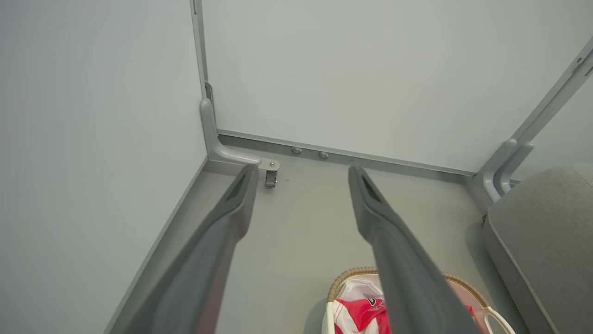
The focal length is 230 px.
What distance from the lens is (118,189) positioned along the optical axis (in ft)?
1.021

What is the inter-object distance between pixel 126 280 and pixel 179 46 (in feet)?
1.346

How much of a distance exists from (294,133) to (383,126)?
27.2 cm

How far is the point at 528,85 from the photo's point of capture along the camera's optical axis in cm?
57.5

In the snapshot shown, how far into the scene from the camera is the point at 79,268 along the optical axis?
0.262 m

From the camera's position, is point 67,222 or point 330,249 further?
point 330,249

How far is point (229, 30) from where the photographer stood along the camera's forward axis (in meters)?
0.536

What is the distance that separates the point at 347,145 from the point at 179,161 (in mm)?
490

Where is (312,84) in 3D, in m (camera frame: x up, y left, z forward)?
(0.205, -0.043, 0.613)

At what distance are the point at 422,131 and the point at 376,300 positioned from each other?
0.503 meters

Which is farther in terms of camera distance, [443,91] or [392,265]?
[443,91]

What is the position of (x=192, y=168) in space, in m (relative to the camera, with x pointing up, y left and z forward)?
(-0.020, 0.252, 0.542)

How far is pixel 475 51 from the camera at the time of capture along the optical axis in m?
0.534

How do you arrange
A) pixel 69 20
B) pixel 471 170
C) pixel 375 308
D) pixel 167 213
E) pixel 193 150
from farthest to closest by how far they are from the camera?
pixel 471 170, pixel 193 150, pixel 167 213, pixel 375 308, pixel 69 20

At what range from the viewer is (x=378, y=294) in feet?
1.334

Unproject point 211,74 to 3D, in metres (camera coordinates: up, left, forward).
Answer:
(0.231, 0.231, 0.609)

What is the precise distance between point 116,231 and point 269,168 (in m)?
0.385

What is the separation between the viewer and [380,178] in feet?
2.589

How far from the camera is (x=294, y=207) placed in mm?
643

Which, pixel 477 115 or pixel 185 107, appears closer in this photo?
pixel 185 107

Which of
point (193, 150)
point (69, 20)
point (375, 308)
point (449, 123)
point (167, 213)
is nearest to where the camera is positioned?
point (69, 20)

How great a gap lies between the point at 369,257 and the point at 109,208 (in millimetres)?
539

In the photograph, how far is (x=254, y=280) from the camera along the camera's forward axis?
48.6 centimetres
